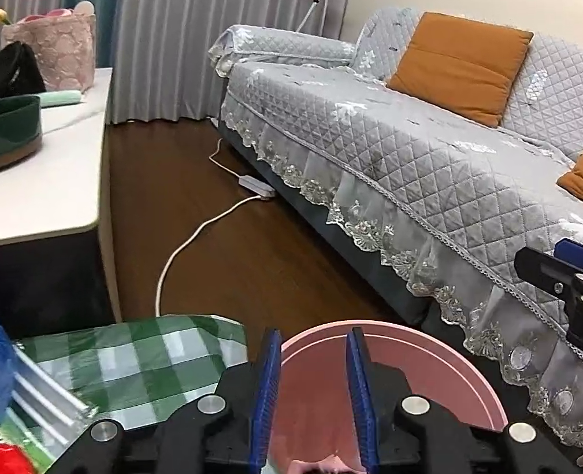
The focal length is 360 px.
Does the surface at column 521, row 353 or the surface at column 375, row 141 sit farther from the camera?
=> The surface at column 375, row 141, by depth.
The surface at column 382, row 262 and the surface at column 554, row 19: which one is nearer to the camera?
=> The surface at column 382, row 262, I think.
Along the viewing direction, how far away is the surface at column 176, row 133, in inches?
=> It's 70.4 inches away.
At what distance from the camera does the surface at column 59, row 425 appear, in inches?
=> The camera is 7.0 inches from the surface at column 59, row 425.
